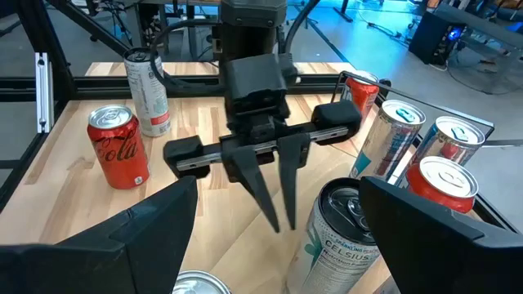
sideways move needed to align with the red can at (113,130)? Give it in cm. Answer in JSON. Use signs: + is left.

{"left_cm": 20}

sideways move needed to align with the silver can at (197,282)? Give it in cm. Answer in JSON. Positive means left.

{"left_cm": 5}

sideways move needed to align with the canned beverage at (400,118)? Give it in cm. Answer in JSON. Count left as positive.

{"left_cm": -16}

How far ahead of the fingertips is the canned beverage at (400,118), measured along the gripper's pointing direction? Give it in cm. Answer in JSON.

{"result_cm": 21}

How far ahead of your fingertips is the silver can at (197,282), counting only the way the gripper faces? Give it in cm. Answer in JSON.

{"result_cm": 3}

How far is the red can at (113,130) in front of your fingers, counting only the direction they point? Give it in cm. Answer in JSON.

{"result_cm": 23}

